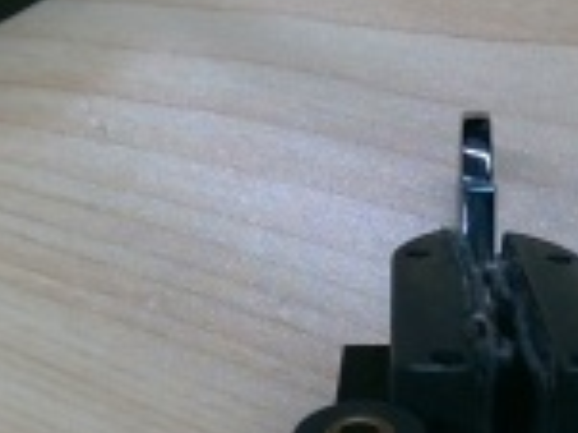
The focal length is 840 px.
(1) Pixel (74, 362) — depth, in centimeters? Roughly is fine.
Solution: 13 cm
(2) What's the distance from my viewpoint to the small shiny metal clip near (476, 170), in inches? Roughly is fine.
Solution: 4 in
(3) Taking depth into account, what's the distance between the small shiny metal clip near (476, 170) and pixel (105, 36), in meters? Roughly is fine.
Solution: 0.08 m
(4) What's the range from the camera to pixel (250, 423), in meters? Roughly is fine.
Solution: 0.12 m
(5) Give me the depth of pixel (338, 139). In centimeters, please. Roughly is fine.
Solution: 14 cm
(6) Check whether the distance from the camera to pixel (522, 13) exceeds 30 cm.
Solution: No
